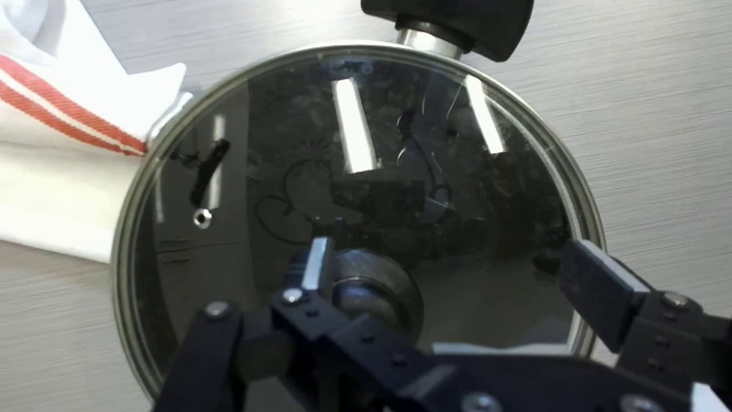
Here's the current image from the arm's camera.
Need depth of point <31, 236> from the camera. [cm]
The depth is 29.5 centimeters.
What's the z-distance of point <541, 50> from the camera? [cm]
Estimated at 30.8 centimeters.
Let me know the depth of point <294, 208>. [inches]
8.2 inches or so.
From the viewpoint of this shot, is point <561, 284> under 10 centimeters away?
No.
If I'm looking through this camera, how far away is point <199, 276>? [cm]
Roughly 21.5 centimeters.
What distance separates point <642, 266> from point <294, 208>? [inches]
Around 11.4 inches.
